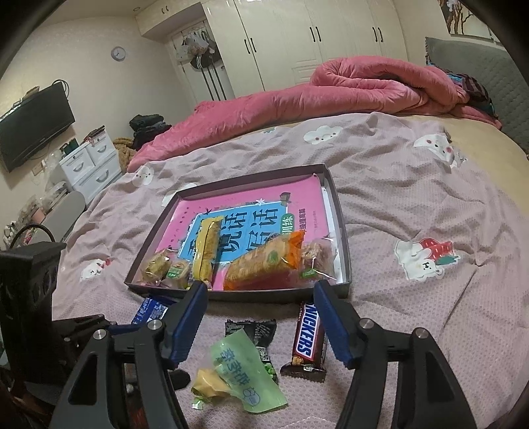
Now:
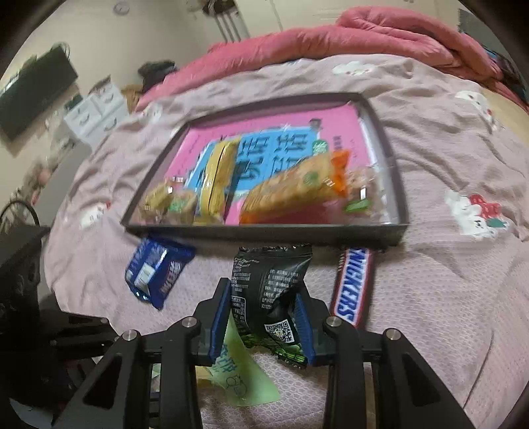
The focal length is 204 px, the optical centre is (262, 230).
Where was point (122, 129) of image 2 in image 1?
[117, 188]
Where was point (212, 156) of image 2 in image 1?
[200, 232]
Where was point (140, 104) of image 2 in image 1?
[132, 163]
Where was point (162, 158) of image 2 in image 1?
[157, 227]
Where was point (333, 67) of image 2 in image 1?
[303, 135]
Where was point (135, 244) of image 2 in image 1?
[137, 300]
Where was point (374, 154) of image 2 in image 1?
[332, 223]
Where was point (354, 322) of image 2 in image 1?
[310, 356]
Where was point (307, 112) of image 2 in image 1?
[279, 186]
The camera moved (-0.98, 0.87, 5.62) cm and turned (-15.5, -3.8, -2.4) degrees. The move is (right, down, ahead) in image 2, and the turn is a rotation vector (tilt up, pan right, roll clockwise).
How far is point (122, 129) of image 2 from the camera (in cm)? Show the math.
In image 1: (117, 188)
Lens distortion: too large to triangulate
Depth: about 45.5 cm
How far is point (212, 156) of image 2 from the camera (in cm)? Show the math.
In image 1: (200, 232)
Lens distortion: too large to triangulate
Depth: about 20.2 cm
